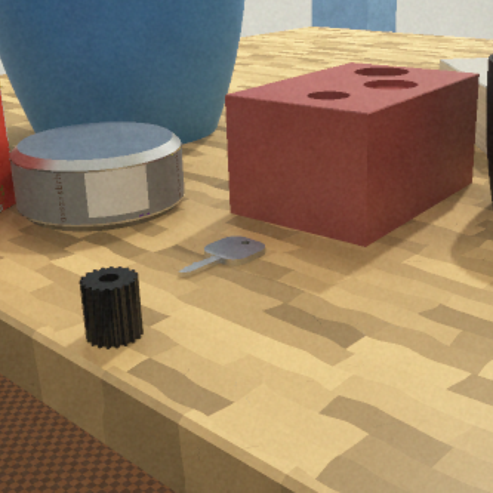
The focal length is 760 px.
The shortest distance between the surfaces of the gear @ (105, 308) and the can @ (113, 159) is 9.1 centimeters.
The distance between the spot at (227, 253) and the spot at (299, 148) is 5.9 centimeters.
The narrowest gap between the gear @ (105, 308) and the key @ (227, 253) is 4.0 centimeters.
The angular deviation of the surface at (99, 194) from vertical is 0 degrees.
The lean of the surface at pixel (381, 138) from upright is 0 degrees.
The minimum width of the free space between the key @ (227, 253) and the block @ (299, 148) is 2.6 centimeters.
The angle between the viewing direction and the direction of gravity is 68 degrees.
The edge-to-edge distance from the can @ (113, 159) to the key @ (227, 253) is 4.6 centimeters.
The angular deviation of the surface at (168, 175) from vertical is 0 degrees.
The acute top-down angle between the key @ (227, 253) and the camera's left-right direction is 46 degrees.
